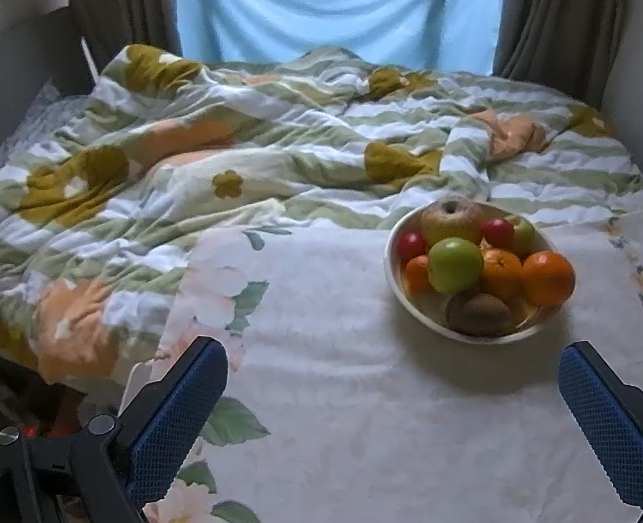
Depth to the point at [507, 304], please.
35.8 centimetres, roughly.
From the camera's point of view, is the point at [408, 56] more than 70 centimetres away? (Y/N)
Y
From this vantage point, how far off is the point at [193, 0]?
Roughly 128.9 centimetres from the viewpoint.
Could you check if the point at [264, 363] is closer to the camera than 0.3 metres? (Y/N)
N
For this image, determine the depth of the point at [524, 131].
Around 89.5 centimetres.
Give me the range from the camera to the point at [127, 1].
110.2 centimetres, roughly.
